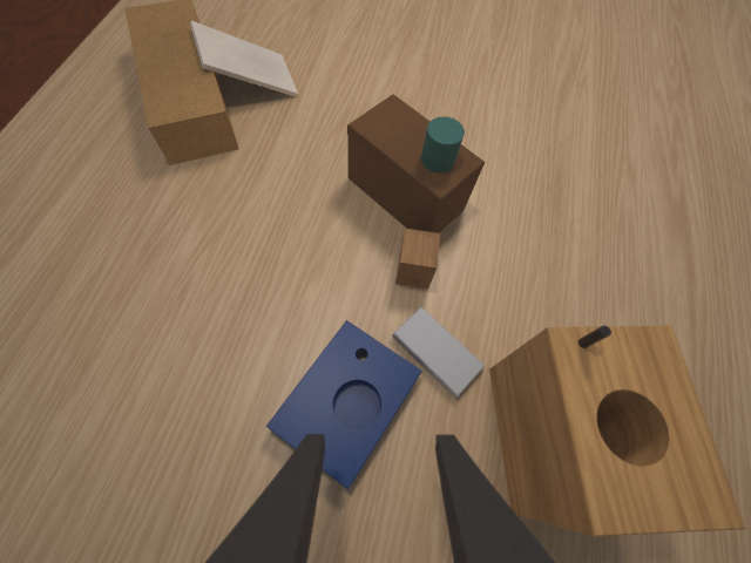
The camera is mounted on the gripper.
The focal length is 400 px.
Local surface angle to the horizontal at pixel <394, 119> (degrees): 0
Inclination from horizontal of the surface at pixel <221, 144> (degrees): 90
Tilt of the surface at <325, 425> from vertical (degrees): 90
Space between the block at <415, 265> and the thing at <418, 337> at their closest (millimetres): 16
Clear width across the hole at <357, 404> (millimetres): 26
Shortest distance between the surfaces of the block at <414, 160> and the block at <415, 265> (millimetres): 9
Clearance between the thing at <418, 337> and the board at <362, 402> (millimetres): 6
